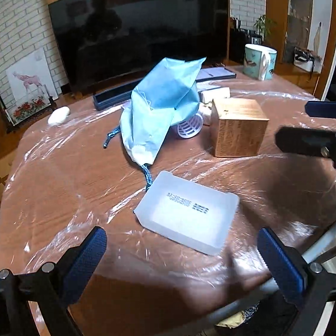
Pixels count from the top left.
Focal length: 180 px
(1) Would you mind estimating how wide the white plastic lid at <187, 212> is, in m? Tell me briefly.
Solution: 0.056 meters or so.
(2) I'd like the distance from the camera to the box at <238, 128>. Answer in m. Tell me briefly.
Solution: Approximately 0.182 meters.
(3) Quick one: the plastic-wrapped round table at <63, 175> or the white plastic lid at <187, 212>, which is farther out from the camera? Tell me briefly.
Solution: The plastic-wrapped round table sits farther back.
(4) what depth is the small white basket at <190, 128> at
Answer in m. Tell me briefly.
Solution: I'd say 0.233 meters.
